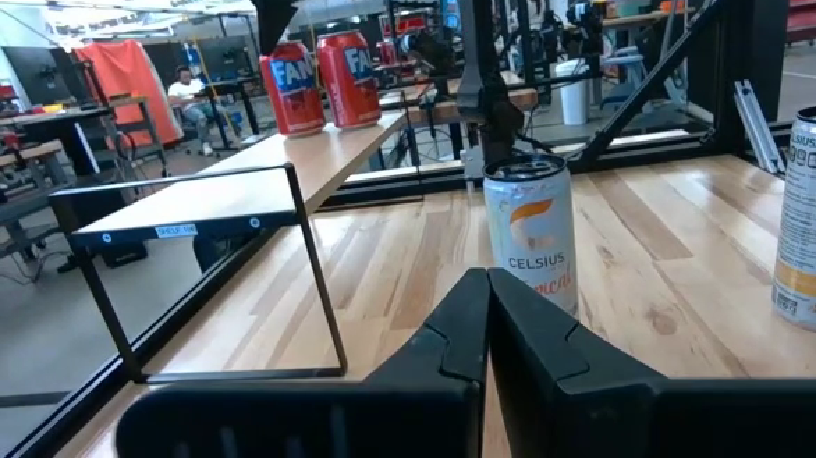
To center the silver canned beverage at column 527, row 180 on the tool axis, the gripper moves 38 millimetres to the right and 22 millimetres down.
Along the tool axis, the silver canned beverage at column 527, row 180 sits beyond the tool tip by 173 millimetres.
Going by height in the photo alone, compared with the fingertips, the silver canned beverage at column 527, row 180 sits higher.
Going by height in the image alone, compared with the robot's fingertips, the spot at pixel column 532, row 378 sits lower.
